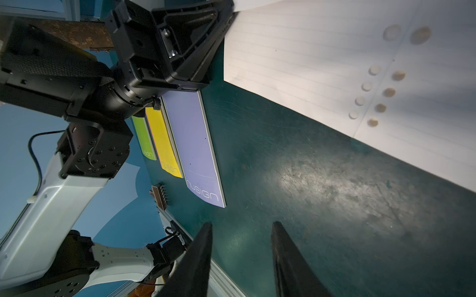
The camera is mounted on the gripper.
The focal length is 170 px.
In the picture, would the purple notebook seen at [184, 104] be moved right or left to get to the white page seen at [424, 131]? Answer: right
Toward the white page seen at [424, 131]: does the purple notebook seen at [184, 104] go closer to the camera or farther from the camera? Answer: closer
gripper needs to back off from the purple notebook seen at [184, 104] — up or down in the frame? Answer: down
